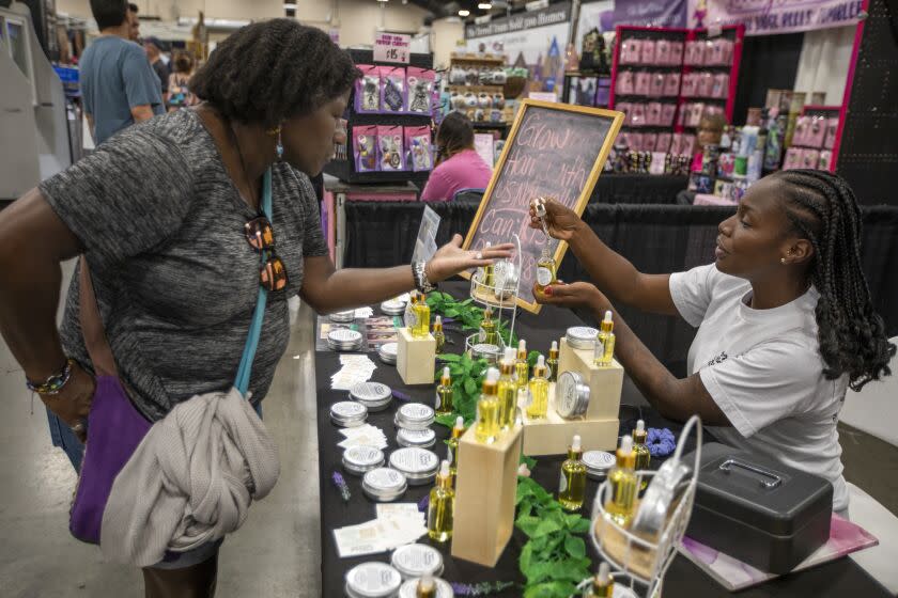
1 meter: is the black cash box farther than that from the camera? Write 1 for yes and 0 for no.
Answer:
1
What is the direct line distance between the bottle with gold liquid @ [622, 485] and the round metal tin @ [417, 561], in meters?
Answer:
0.40 meters
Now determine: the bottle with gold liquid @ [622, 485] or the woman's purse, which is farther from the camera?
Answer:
the woman's purse
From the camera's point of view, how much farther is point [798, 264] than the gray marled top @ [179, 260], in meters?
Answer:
0.39 meters
